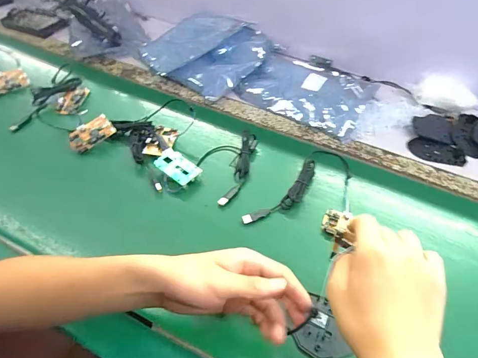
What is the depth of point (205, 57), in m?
0.747
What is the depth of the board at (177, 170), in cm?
56.2
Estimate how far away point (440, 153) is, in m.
0.617
